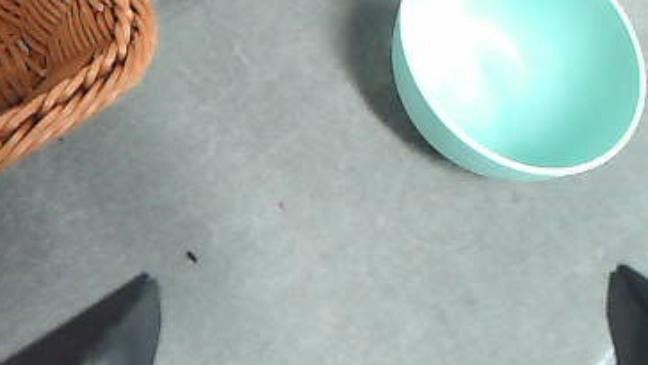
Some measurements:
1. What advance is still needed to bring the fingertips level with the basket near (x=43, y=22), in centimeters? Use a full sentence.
Only counting the approach direction, the basket is forward of the fingertip plane by 20.7 centimetres.
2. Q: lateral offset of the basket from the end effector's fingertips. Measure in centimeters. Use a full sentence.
Lining my fingers up with the basket takes a sideways move of 13.7 centimetres to the left.
